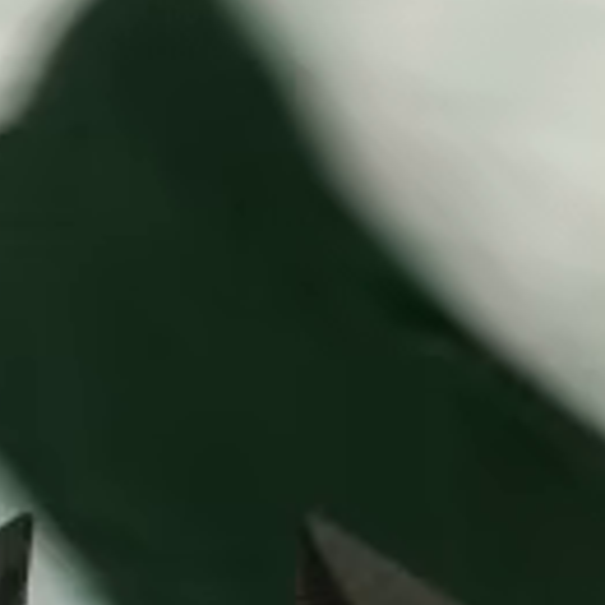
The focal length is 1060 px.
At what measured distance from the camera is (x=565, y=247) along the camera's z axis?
34.9 centimetres

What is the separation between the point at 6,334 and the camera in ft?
1.536

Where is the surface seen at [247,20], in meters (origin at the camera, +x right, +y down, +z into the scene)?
(-0.021, -0.105, 0.399)

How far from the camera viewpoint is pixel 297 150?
39.1cm

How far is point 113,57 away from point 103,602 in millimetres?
232

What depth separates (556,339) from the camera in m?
0.353

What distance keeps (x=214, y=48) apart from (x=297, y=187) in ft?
0.210

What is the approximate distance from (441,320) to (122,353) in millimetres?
139

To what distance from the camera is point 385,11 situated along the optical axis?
37.4 centimetres

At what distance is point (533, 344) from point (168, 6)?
0.621 feet

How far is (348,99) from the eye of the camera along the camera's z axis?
0.382 metres

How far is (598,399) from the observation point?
0.348m

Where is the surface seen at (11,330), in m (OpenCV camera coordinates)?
(-0.131, 0.012, 0.467)

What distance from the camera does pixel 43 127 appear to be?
450mm

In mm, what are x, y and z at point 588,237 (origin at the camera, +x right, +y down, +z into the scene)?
(88, -20, 345)

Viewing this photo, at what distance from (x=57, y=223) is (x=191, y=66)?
0.093m

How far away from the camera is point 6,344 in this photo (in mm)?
469

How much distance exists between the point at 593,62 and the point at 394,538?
17.1cm
